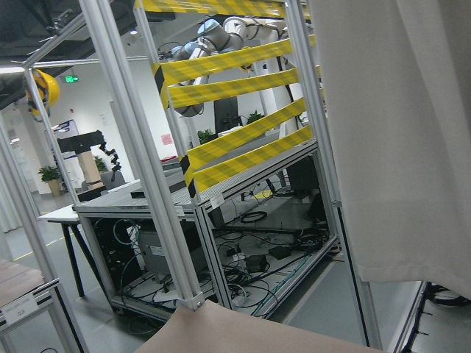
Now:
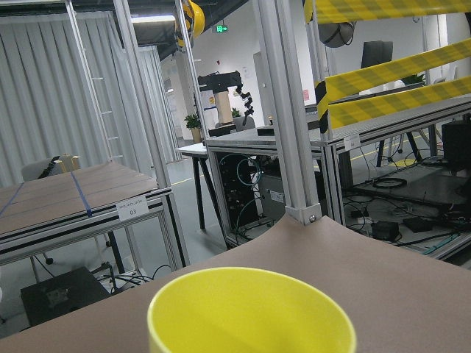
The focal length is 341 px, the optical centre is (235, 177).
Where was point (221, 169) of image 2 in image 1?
[97, 232]
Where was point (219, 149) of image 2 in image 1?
[92, 215]
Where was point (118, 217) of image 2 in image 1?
[5, 321]
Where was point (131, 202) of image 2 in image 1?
[18, 303]
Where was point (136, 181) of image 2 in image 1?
[14, 274]
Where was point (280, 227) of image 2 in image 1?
[176, 317]
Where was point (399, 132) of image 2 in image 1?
[253, 184]
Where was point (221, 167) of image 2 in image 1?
[97, 230]
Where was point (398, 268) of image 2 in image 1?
[254, 334]
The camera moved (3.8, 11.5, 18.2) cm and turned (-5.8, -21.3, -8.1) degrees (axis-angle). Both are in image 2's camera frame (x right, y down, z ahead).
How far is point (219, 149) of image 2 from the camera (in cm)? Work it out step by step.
Same point in image 1: (92, 215)
Lens distortion: small
Without the rotation = (92, 215) rotated by (5.8, 21.3, 8.1) degrees = (225, 168)
Shift in y = 168 - 149 = 19 px
Pixels from centre = 168 - 177 = -9 px
Depth = (focal length * move down - pixels from centre * move ahead) / shift = (341 * 11.5 - (-9) * 18.2) / 19 = (3921.5 - (-163.8)) / 19 = 4085.3 / 19 = 215.0 cm
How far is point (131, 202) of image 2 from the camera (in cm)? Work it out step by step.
Same point in image 1: (18, 303)
Lens distortion: small
Without the rotation = (18, 303) rotated by (5.8, 21.3, 8.1) degrees = (160, 232)
Shift in y = 232 - 202 = 30 px
Pixels from centre = 232 - 177 = 55 px
Depth = (focal length * move down - pixels from centre * move ahead) / shift = (341 * 11.5 - 55 * 18.2) / 30 = (3921.5 - 1001) / 30 = 2920.5 / 30 = 97.3 cm
